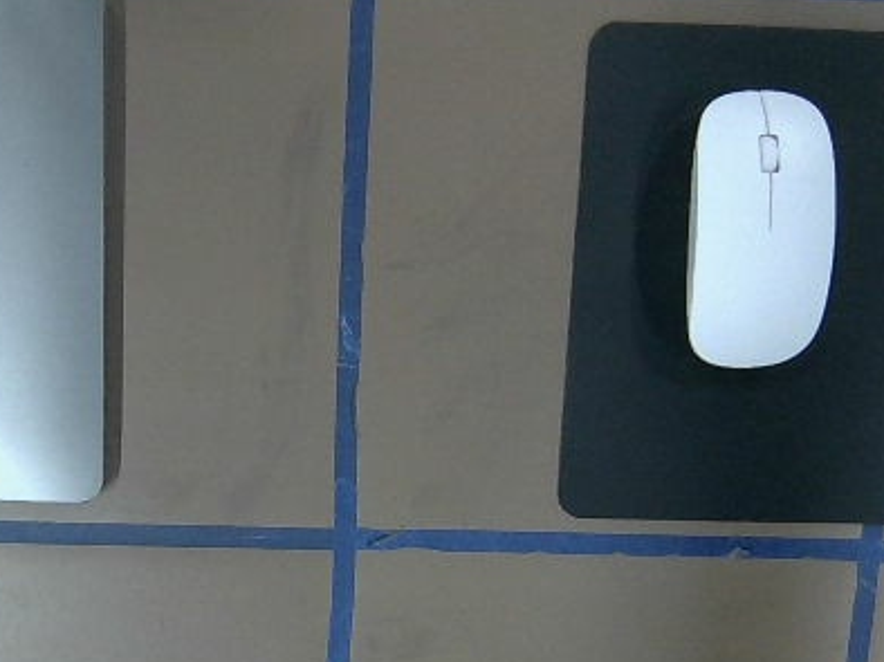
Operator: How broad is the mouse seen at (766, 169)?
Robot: 2.4 inches.
